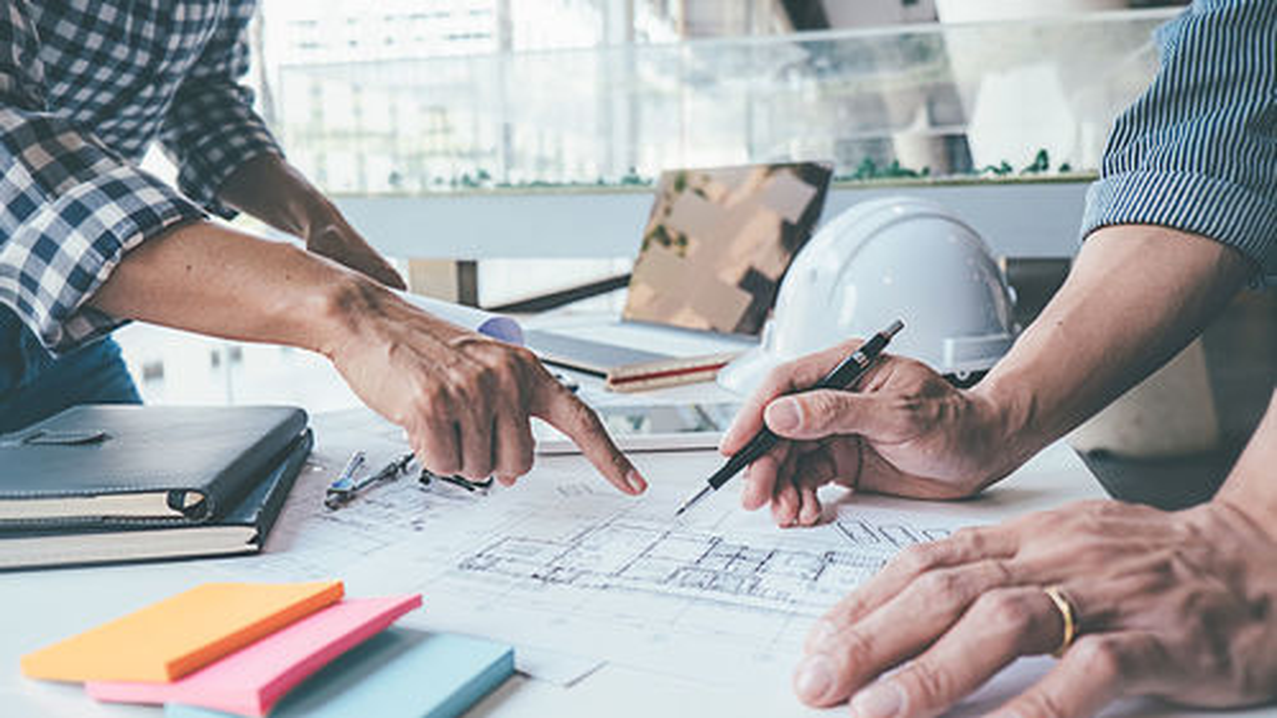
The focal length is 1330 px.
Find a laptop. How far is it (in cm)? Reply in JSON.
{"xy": [698, 274], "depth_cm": 130.1}
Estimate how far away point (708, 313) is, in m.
1.28
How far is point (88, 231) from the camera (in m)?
0.77
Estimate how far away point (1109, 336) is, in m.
0.82
